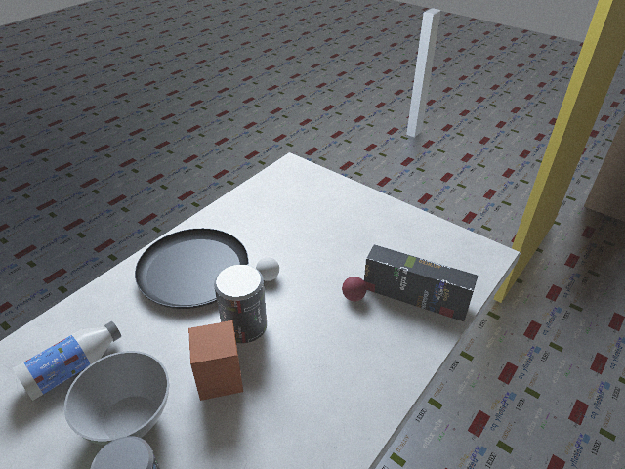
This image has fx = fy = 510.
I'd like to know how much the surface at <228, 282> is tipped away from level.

Roughly 0 degrees.

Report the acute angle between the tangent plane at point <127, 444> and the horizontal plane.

Roughly 0 degrees.

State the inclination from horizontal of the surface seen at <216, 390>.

Roughly 90 degrees.

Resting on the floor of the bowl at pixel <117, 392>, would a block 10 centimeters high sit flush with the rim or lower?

No.

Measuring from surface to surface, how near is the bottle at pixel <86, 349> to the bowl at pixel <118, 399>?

Roughly 5 centimeters.

